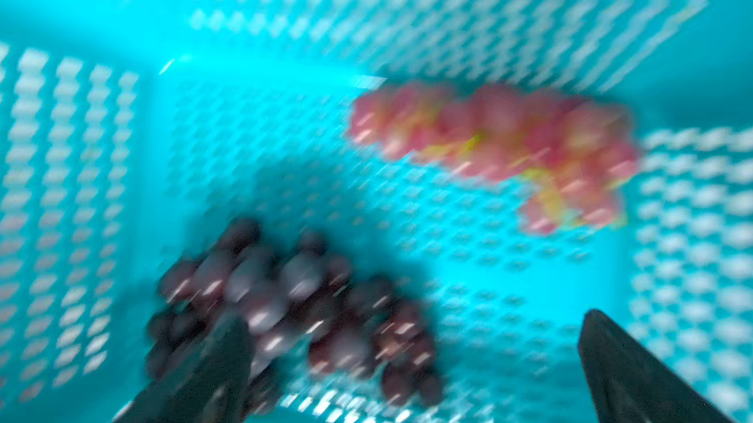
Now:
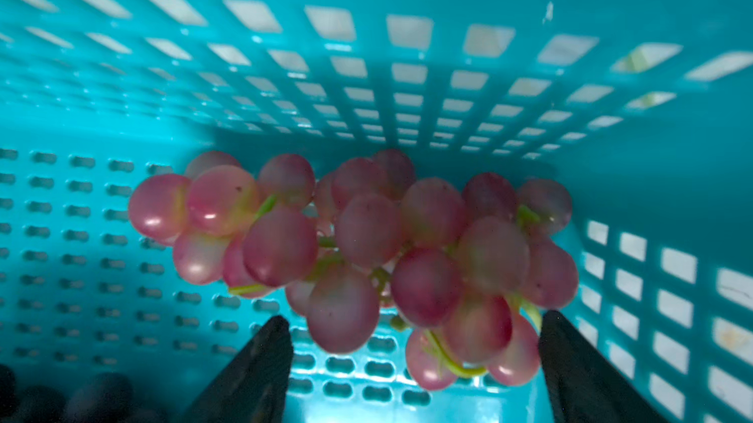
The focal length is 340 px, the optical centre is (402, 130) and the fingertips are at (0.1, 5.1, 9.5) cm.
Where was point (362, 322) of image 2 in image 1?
[498, 171]
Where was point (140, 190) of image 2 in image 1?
[355, 103]
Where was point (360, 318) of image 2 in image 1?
[497, 168]
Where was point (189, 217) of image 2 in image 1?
[388, 116]
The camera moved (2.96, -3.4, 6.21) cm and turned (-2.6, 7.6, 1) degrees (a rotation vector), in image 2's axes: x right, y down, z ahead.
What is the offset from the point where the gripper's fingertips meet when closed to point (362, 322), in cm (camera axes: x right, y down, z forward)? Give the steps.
In image 1: (498, 171)
Lens distortion: small
With the camera's turn undone = (498, 171) rotated by (2.6, -7.6, -1) degrees = (451, 153)
Disparity in y = 153 - 322 = -169 px
Pixels from centre = 153 - 130 = 23 px
Depth = (focal length × move down - pixels from centre × move ahead) / disparity = (340 × (-3.4) - 23 × 6.21) / (-169) = (-1156 - 142.83) / (-169) = -1298.83 / (-169) = 7.7 cm
Right of the camera ≈ -0.9 cm
Down from the camera ≈ 4.0 cm
Offset = (right, down, depth) - fingertips = (-0.9, 4.0, 7.7) - (0.1, 5.1, 9.5) = (-1.0, -1.1, -1.8) cm
Between the fingers? maybe
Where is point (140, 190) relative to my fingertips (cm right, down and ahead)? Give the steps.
In image 1: (355, 103)
Lens distortion: small
With the camera's turn undone = (355, 103) rotated by (2.6, -7.6, -1) degrees = (307, 88)
Disparity in x = 307 - 140 = 167 px
Pixels from centre = 307 - 402 = -95 px
Depth = (focal length × move right - pixels from centre × move ahead) / disparity = (340 × 2.96 - (-95) × 6.21) / 167 = (1006.4 - (-589.95)) / 167 = 1596.35 / 167 = 9.6 cm
Right of the camera = (x - centre x) × depth / focal length = (140 - 402) × 9.6 / 340 = -7.4 cm
Down from the camera = (y - centre y) × depth / focal length = (190 - 130) × 9.6 / 340 = 1.7 cm
Offset = (right, down, depth) - fingertips = (-7.4, 1.7, 9.6) - (0.1, 5.1, 9.5) = (-7.5, -3.4, 0.1) cm
Between the fingers? no
